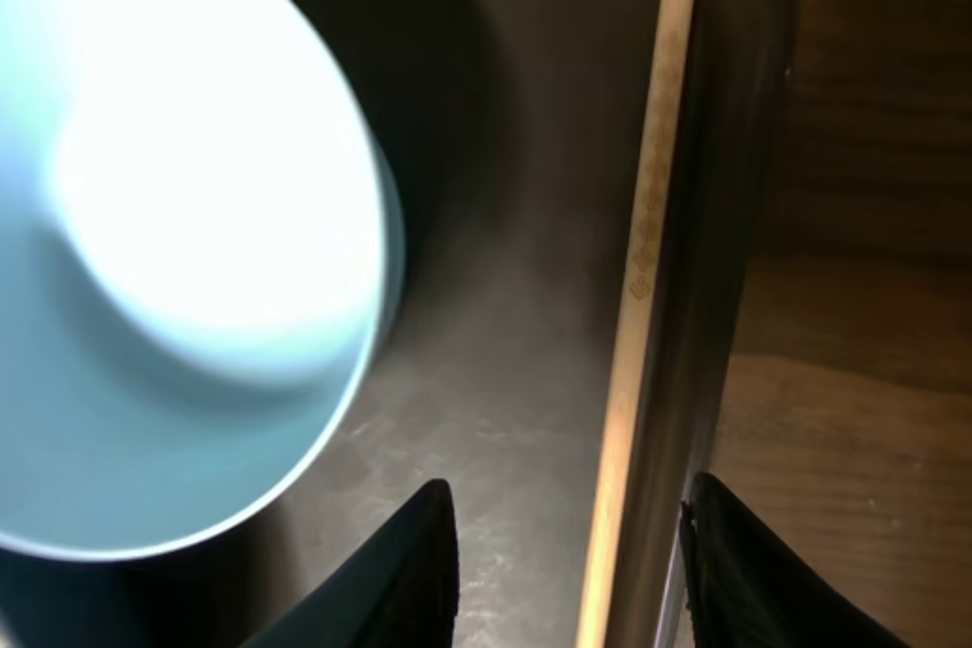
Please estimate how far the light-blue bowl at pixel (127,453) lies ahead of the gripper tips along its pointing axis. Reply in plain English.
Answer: Along the gripper's pointing direction, the light-blue bowl at pixel (127,453) lies ahead of the fingertips by 4.1 centimetres.
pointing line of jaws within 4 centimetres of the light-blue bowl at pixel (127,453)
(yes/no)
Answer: No
